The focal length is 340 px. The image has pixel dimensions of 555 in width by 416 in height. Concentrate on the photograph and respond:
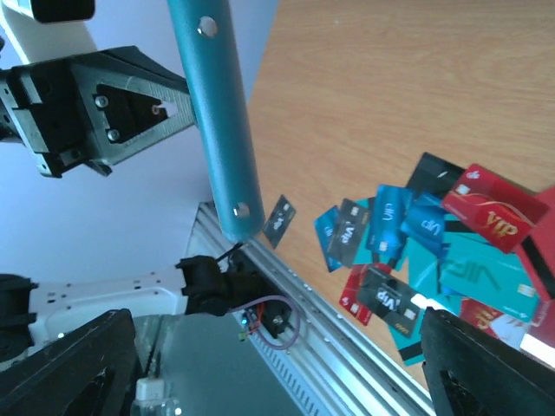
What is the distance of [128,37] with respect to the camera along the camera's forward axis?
629 millimetres

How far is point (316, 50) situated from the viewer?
1.875 ft

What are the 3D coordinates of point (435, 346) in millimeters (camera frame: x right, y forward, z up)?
(38, 80, -33)

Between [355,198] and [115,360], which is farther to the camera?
[355,198]

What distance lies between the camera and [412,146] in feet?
1.34

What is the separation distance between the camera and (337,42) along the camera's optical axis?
53.1 centimetres

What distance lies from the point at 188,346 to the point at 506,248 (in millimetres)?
721

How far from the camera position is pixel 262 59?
0.70m

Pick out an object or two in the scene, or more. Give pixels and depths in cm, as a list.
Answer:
- holder (217, 121): 13.1 cm

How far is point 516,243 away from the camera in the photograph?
0.30m

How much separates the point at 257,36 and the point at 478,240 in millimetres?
613

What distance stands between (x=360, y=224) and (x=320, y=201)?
0.09m

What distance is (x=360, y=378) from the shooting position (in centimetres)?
42.8

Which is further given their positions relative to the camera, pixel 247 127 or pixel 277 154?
pixel 277 154

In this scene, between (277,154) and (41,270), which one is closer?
(277,154)

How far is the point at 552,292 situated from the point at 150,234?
745mm

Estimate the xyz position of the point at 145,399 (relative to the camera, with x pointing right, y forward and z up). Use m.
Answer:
(-0.329, 0.856, -0.491)

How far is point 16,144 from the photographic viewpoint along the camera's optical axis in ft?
1.96
